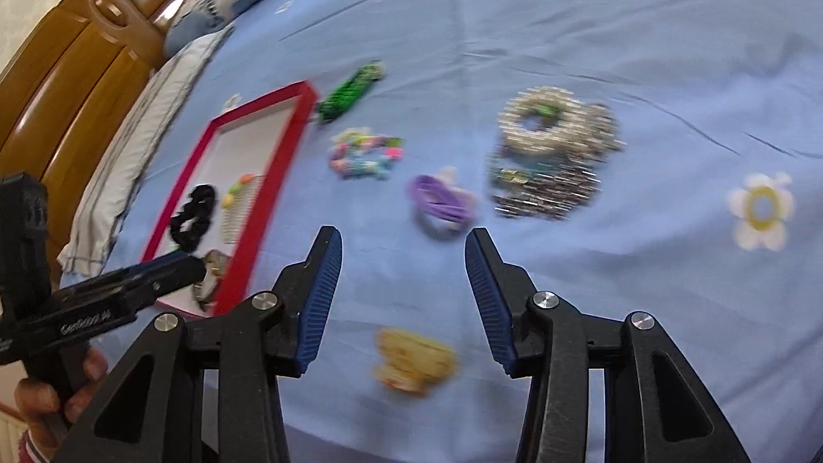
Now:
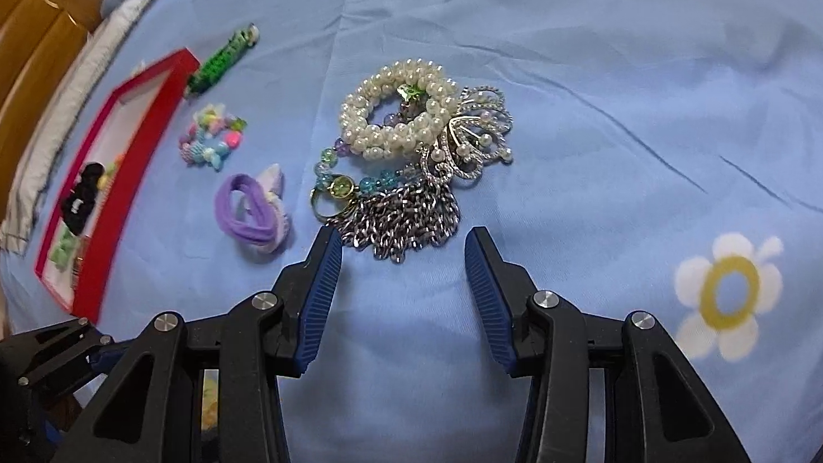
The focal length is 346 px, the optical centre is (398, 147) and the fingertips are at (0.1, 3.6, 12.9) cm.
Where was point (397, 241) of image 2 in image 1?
[561, 206]
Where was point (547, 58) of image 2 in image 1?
[631, 81]
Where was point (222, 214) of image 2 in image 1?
[424, 204]
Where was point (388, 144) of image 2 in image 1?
[548, 143]
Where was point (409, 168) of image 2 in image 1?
[558, 159]
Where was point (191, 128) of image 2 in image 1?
[340, 148]
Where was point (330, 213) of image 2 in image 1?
[503, 195]
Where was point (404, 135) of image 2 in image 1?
[559, 136]
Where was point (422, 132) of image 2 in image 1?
[571, 133]
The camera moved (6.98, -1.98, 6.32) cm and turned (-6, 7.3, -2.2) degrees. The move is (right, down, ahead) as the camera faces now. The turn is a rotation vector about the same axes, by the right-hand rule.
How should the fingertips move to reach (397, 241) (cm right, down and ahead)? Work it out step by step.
Same point in image 1: (561, 206)
Lens distortion: too large to triangulate
Estimated depth ≈ 13.1 cm
Right of the camera = (x - centre x) · depth / focal length = (397 - 398) · 13.1 / 346 = 0.0 cm
Down from the camera = (y - centre y) · depth / focal length = (241 - 147) · 13.1 / 346 = 3.6 cm
From the fingertips = (right, down, depth) - fingertips = (0.0, 3.6, 13.1) - (0.1, 3.6, 12.9) = (-0.1, 0.0, 0.2) cm
Between the fingers? yes
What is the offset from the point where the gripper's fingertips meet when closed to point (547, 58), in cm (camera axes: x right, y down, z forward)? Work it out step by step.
Same point in image 1: (631, 81)
Lens distortion: too large to triangulate
Estimated depth ≈ 15.6 cm
Right of the camera ≈ 7.4 cm
Down from the camera ≈ -4.4 cm
From the fingertips = (right, down, depth) - fingertips = (7.4, -4.4, 15.6) - (0.1, 3.6, 12.9) = (7.3, -8.0, 2.7) cm
Between the fingers? no
